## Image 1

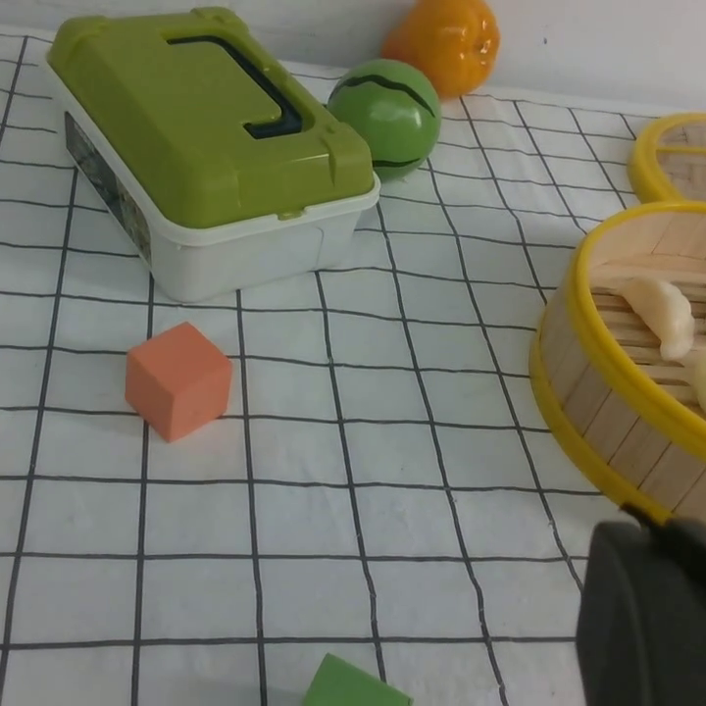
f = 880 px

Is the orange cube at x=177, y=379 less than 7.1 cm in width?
yes
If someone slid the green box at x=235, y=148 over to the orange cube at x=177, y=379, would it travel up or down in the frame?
down
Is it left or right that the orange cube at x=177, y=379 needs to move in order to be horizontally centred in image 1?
right
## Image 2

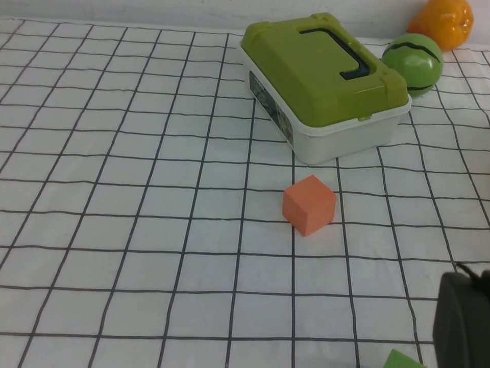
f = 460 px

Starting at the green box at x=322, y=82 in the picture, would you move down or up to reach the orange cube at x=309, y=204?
down
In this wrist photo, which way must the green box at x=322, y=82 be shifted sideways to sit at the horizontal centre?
left
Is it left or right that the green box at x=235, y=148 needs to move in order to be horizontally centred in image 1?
right
